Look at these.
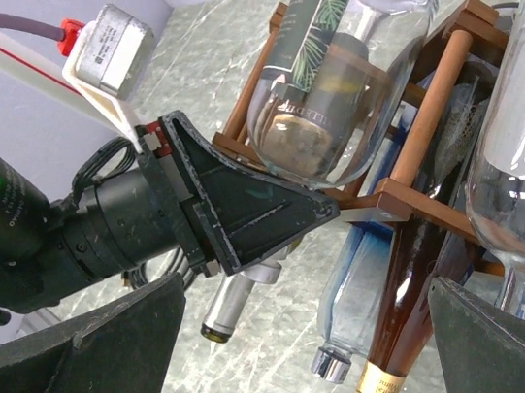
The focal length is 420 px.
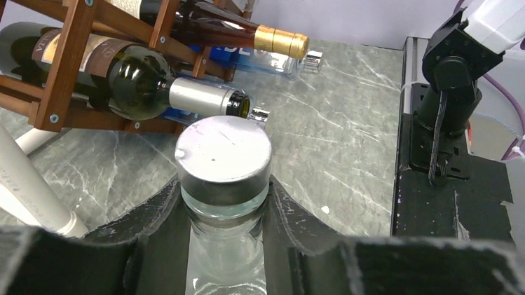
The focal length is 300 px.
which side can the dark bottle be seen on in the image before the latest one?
right
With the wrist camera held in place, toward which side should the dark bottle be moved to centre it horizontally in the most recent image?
right
